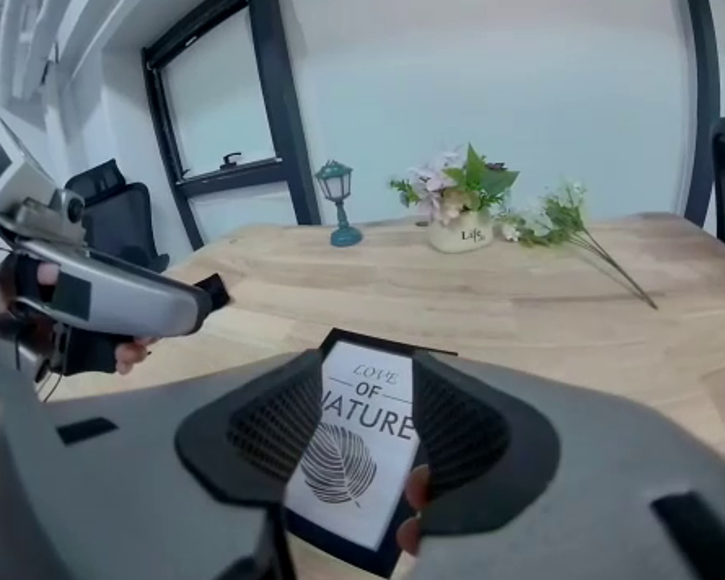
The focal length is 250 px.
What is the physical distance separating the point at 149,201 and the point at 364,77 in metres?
1.128

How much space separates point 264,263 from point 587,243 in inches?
25.91

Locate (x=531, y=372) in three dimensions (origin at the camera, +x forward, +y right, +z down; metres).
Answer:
(0.222, 0.168, 0.090)

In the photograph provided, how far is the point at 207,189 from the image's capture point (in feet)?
3.672

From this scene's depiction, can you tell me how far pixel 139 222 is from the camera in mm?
888

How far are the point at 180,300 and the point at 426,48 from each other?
94.8cm

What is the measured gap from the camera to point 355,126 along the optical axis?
0.778m

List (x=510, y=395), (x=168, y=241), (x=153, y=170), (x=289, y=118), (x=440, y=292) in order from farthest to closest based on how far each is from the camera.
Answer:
(x=168, y=241), (x=153, y=170), (x=289, y=118), (x=440, y=292), (x=510, y=395)

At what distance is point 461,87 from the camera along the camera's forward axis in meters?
0.593

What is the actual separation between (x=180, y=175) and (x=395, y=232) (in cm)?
139.3

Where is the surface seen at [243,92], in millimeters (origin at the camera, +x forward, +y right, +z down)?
(786, -539, -845)

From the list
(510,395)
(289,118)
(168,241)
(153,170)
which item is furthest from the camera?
(168,241)

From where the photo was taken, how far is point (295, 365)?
10.1cm

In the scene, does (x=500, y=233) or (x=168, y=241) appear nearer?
(x=500, y=233)

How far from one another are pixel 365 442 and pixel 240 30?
4.461ft

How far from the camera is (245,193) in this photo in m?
1.078

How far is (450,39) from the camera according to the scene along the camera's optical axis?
0.504m

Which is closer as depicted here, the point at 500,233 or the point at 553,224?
the point at 553,224

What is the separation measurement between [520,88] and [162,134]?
1770 mm

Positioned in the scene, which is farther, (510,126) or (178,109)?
(178,109)

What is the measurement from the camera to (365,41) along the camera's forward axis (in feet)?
1.880

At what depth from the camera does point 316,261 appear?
494 millimetres

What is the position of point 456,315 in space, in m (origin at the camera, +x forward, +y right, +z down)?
(0.310, 0.121, 0.035)
